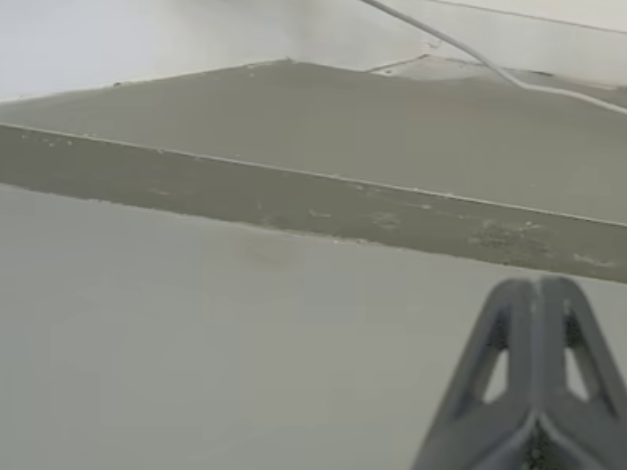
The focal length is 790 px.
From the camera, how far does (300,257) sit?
810 millimetres

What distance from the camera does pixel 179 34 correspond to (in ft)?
3.059

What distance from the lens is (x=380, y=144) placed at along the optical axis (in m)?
0.847

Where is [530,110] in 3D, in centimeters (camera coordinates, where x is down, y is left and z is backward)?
(-15.1, -25.6, -91.1)

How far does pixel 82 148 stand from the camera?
856 millimetres

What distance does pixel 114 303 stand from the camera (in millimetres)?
765

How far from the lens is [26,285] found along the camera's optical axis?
0.786 m

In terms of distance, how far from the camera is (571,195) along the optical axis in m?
0.767

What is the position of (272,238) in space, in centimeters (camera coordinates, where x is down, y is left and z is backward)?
(0.3, 3.9, -83.1)

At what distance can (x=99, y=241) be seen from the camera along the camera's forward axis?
83.7 cm

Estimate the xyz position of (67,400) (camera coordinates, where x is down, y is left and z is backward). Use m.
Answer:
(0.132, 0.189, -0.675)

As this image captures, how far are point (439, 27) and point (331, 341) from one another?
0.476 m

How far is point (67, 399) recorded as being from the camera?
0.678 m

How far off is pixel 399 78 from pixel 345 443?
500 mm

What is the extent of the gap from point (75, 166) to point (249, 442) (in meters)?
0.380

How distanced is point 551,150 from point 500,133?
6.3 cm

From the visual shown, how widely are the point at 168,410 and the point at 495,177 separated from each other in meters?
0.384
